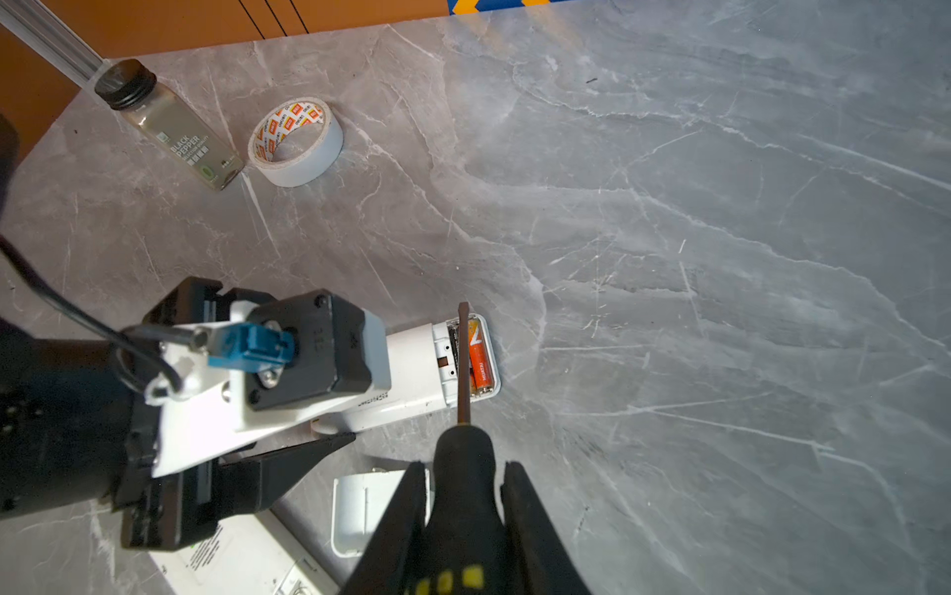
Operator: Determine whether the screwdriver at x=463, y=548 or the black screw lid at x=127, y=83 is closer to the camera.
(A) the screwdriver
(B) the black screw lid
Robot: A
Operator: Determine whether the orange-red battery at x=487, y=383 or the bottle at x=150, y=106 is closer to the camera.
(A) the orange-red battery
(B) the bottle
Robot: A
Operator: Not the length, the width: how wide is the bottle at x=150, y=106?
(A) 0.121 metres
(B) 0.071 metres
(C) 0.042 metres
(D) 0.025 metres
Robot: C
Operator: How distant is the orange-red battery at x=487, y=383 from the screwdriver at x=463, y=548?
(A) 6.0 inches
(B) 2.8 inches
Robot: A
